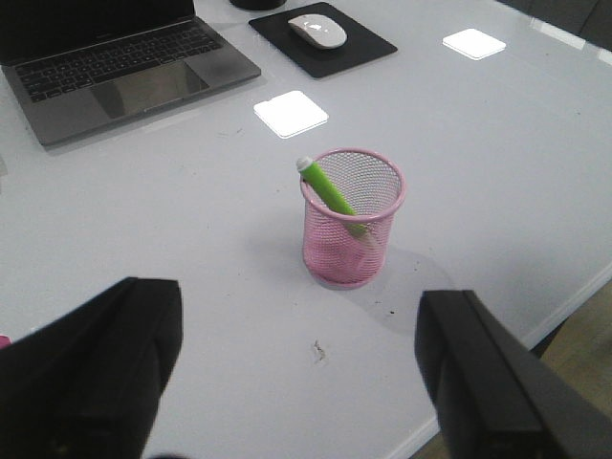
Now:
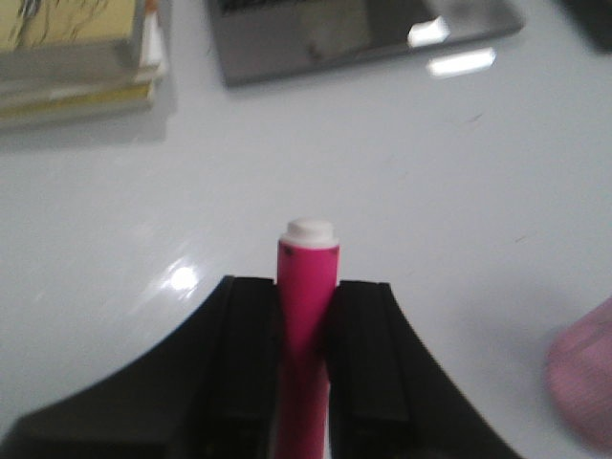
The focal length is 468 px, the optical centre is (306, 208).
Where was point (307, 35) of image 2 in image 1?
[105, 103]
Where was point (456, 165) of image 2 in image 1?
[228, 163]
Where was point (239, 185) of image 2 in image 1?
[67, 210]
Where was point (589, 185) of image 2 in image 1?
[315, 155]
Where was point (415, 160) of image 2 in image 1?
[199, 165]
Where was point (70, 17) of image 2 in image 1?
out of view
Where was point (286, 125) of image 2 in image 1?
[99, 165]
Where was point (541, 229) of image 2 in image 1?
[288, 187]
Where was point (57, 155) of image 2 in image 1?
out of view
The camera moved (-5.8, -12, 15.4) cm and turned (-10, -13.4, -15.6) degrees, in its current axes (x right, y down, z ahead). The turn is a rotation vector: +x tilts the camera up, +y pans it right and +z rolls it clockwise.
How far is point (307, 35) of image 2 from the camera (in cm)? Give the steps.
In image 1: (105, 103)
Lens distortion: small
Corrected for the turn = (105, 103) rotated by (10, 13.4, 15.6) degrees = (261, -14)
Shift in y = -14 − 35 = -49 px
Pixels from centre = -14 − 208 = -222 px
Depth = (focal length × move down − pixels from centre × move ahead) / shift = (468 × (-12) − (-222) × 15.4) / (-49) = (-5616 − (-3418.8)) / (-49) = -2197.2 / (-49) = 44.8 cm
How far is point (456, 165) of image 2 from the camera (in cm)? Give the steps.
In image 1: (228, 163)
Lens distortion: small
Corrected for the turn = (228, 163) rotated by (10, 13.4, 15.6) degrees = (363, 75)
Shift in x = 363 − 456 = -93 px
Pixels from centre = 363 − 306 = 57 px
Depth = (focal length × move right − pixels from centre × move ahead) / shift = (468 × (-5.8) − 57 × 15.4) / (-93) = (-2714.4 − 877.8) / (-93) = -3592.2 / (-93) = 38.6 cm
